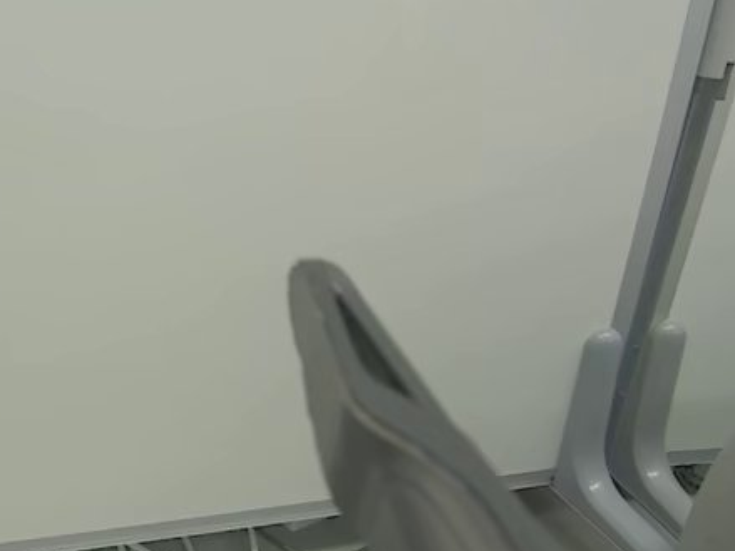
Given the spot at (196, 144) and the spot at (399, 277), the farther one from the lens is the spot at (399, 277).
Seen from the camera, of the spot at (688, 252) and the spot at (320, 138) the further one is the spot at (688, 252).
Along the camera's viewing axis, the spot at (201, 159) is 0.621 m out.
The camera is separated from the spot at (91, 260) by 0.613 m.
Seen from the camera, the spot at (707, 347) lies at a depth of 0.954 m.
